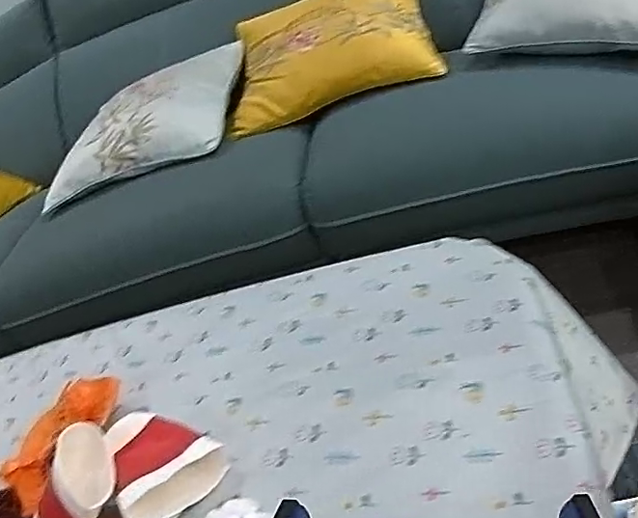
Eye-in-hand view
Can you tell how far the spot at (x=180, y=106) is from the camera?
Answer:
116.5 centimeters
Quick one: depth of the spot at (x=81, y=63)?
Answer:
151.7 centimeters
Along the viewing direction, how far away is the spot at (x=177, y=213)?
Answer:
103.0 centimeters
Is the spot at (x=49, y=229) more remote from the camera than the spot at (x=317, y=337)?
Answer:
Yes
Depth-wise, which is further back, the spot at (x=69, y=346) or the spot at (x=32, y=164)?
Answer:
The spot at (x=32, y=164)
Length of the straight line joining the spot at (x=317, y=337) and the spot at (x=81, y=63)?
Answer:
135.6 centimeters
